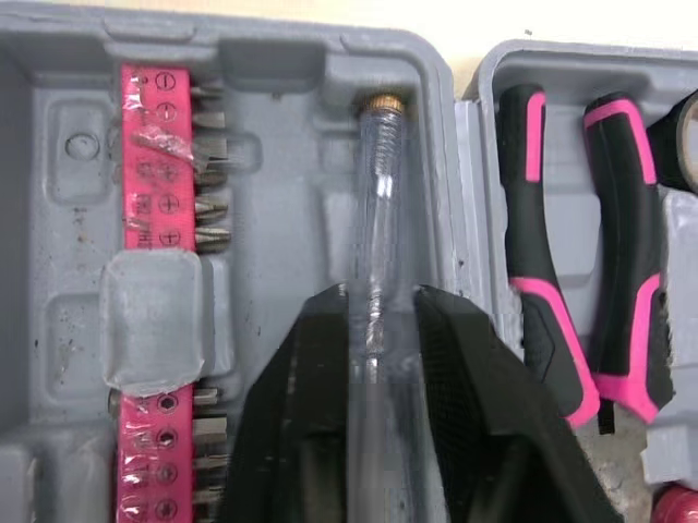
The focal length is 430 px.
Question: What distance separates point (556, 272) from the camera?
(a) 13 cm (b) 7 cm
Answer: a

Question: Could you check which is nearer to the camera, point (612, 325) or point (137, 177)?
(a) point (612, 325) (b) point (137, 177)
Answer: b

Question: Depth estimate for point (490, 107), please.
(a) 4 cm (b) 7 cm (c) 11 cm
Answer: c

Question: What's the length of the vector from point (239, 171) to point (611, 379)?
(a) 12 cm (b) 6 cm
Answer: a

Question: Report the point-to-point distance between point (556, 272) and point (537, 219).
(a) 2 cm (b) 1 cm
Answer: a

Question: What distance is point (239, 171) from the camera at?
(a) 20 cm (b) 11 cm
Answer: b

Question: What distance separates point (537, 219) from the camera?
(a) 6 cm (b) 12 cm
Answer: b

